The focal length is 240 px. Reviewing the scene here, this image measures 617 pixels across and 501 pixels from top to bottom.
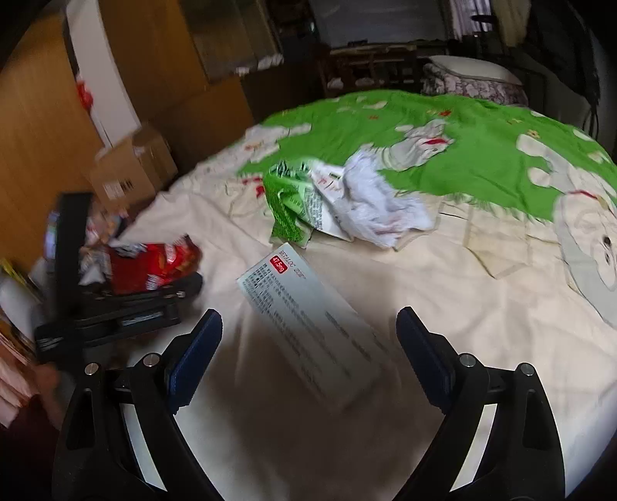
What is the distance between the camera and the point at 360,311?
138 mm

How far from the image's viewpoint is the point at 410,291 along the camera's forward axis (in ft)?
0.447

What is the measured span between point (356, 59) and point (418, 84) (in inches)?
33.85

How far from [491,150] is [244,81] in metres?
0.800

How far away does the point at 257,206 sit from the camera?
0.248 meters

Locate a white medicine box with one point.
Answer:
(308, 328)

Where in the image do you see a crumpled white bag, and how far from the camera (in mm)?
(378, 204), 153 mm

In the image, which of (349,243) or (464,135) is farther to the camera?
(464,135)

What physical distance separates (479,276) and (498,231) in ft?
0.172

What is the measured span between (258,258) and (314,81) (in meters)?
1.900

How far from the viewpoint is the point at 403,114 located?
365 mm

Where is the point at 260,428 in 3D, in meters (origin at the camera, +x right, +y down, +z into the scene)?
(-0.028, 0.102, 0.102)

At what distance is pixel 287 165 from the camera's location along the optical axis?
177 millimetres

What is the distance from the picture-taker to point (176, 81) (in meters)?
0.631

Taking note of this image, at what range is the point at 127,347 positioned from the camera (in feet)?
0.521

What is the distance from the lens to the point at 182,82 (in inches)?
25.12

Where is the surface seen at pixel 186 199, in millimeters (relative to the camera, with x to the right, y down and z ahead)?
(-176, -67, 305)

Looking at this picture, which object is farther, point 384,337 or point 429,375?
point 384,337

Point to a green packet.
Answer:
[289, 208]

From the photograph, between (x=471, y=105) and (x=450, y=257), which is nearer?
(x=450, y=257)
